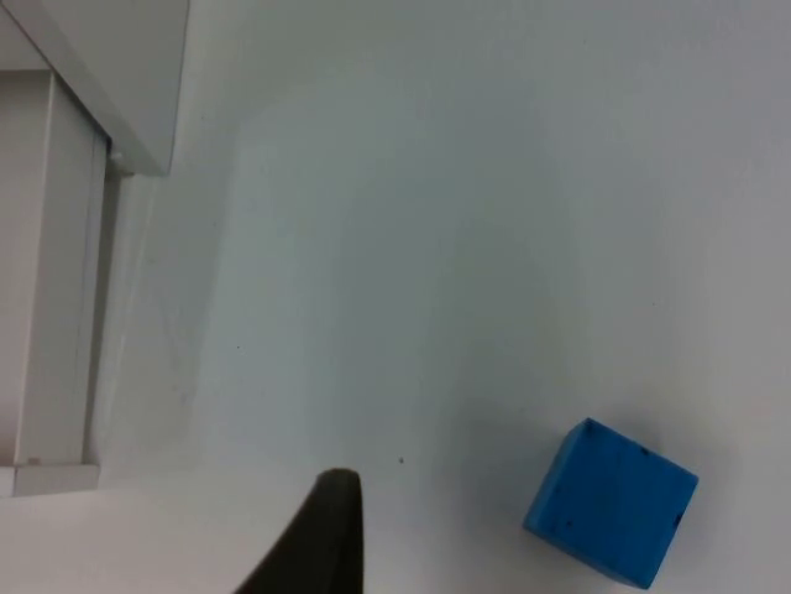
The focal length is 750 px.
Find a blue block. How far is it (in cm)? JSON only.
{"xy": [611, 517], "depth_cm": 29.9}
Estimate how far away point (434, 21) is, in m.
0.437
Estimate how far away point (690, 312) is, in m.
0.376
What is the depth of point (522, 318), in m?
0.380
